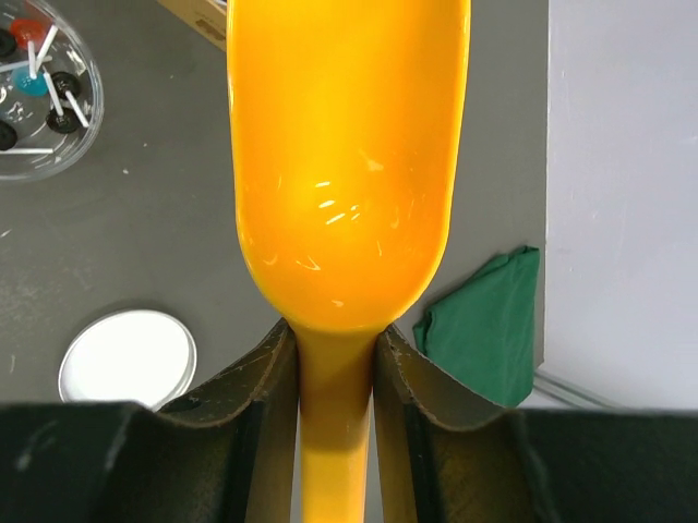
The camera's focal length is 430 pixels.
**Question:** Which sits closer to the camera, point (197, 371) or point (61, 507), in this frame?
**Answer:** Closer: point (61, 507)

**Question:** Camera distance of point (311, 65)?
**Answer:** It's about 10.6 centimetres away.

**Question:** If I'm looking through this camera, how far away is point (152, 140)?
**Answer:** Close to 27.0 centimetres.

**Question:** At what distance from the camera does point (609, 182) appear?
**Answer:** Somewhere near 53.7 centimetres.

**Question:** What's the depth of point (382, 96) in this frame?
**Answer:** Its depth is about 11.0 centimetres.

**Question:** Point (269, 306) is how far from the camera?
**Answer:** 35.6 centimetres or so.

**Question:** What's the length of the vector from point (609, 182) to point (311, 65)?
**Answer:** The distance is about 55.2 centimetres.

